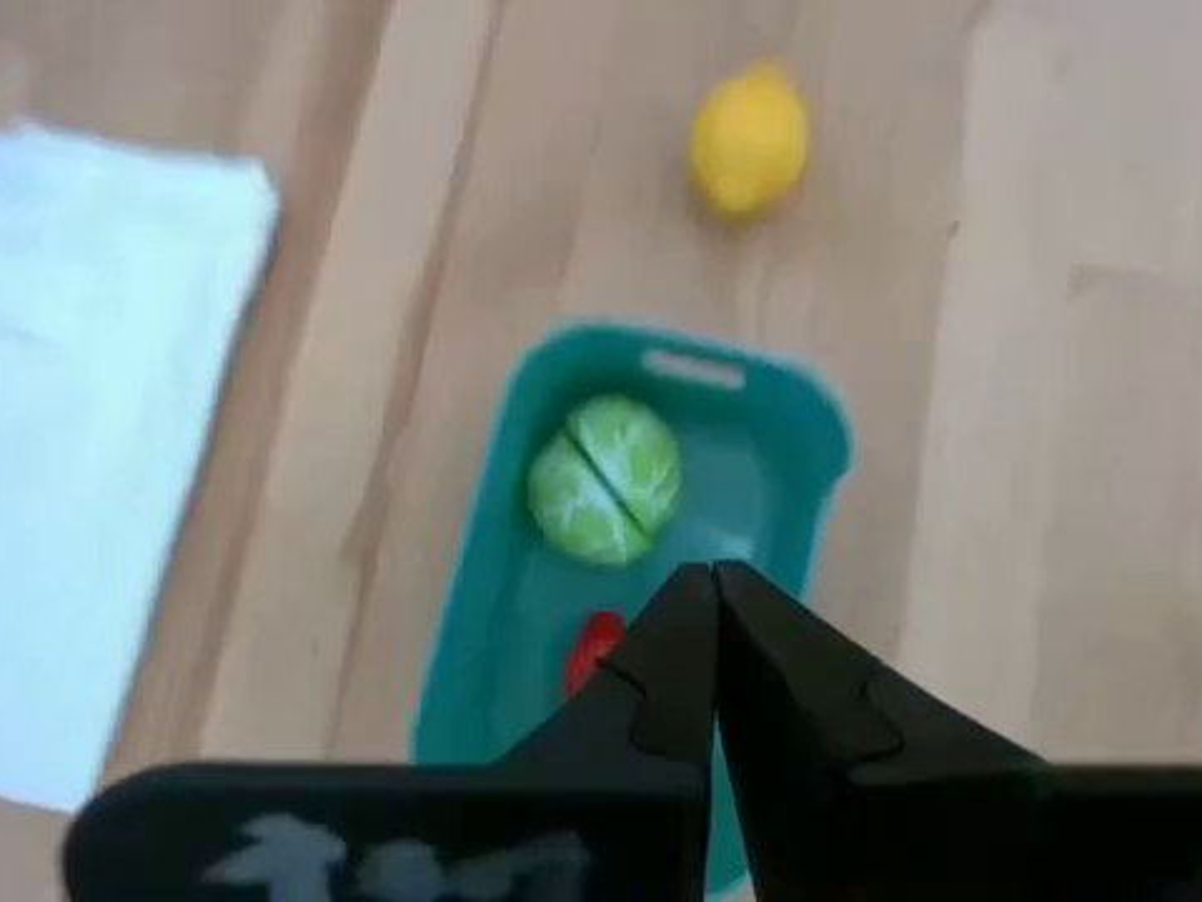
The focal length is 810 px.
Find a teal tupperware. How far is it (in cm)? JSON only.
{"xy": [752, 414], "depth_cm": 27.4}
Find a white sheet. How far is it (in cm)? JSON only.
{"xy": [11, 499], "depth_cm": 28.9}
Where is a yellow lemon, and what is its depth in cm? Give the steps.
Pixel: (752, 126)
Edges: (717, 86), (779, 197)
Apparent size = √((779 - 717)² + (197 - 86)²) = 127 px
True size ≈ 4.6 cm
Distance = focal length · true size / apparent size = 810 · 4.6 / 127 = 29.3 cm
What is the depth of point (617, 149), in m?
0.317
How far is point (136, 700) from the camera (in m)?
0.283
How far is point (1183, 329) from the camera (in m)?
0.300
